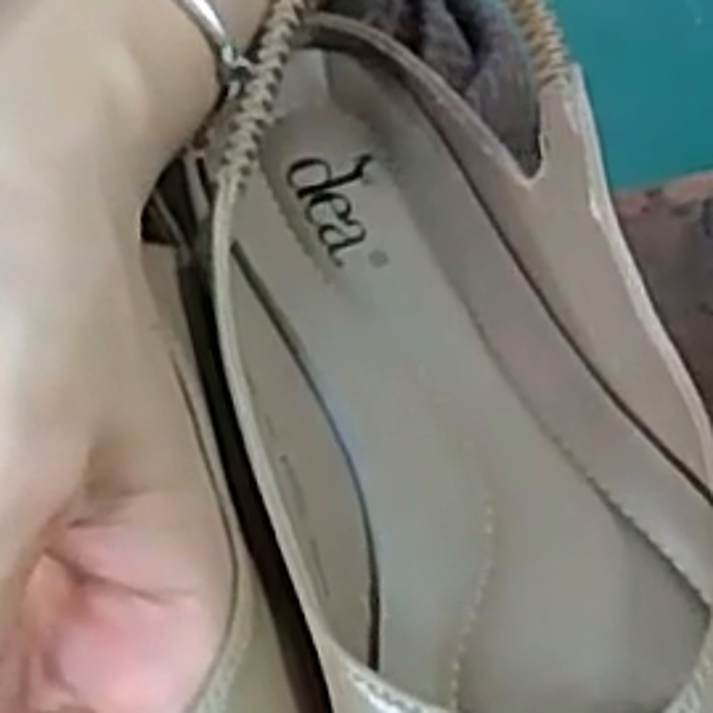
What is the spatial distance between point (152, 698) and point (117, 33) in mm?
107

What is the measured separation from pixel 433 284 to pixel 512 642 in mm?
81

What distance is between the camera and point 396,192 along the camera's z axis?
319mm

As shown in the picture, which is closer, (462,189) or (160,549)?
(160,549)

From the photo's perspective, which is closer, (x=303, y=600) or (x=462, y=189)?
(x=303, y=600)

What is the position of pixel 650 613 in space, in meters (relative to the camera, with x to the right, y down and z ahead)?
(0.052, 0.046, 0.260)

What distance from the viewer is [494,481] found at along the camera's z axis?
0.926 ft

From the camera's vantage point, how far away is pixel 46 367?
21.2cm

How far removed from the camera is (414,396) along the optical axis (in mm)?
294

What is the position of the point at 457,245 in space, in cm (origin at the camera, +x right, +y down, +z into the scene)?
(2.1, -2.3, 31.2)

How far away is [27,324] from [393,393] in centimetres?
9.6

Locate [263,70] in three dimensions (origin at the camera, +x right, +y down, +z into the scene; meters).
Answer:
(-0.016, -0.050, 0.273)

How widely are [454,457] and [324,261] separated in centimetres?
5.1

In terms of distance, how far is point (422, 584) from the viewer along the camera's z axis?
10.54 inches

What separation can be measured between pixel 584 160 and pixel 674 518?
68mm

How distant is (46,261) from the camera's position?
0.220 meters

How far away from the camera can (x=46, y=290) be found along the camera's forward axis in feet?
0.712

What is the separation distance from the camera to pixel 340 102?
13.00 inches

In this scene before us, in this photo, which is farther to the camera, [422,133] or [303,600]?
[422,133]

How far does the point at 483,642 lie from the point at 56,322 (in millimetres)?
96

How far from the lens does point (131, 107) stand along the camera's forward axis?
247mm
